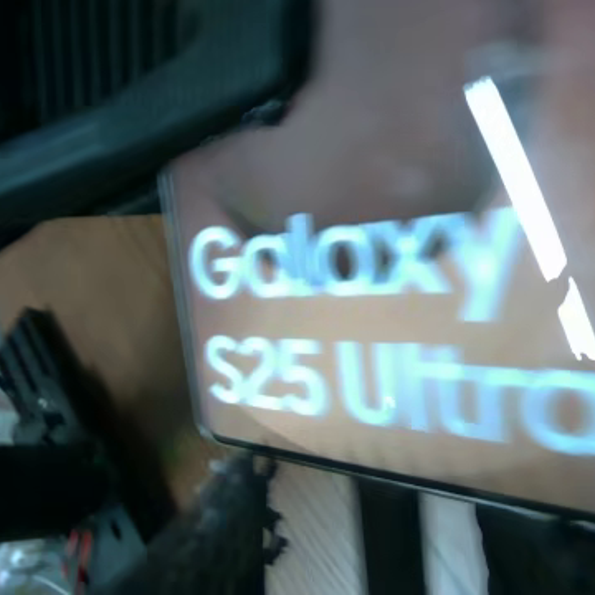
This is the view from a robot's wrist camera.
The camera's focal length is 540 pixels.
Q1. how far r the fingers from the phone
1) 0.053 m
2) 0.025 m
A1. 1) 0.053 m

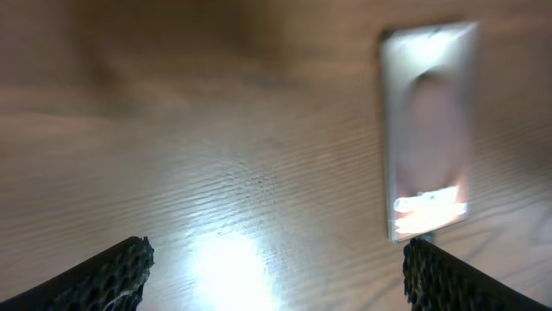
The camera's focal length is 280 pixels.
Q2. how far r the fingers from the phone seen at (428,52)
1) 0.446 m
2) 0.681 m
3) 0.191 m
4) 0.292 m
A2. 3) 0.191 m

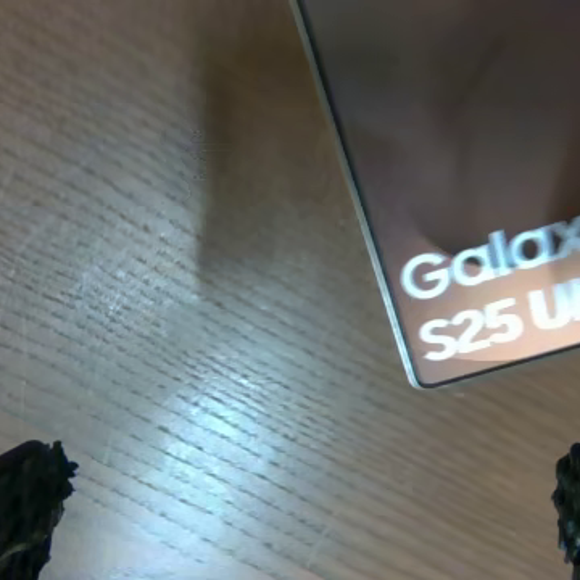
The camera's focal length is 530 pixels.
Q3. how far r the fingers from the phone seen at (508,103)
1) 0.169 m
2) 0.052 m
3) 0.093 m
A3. 3) 0.093 m

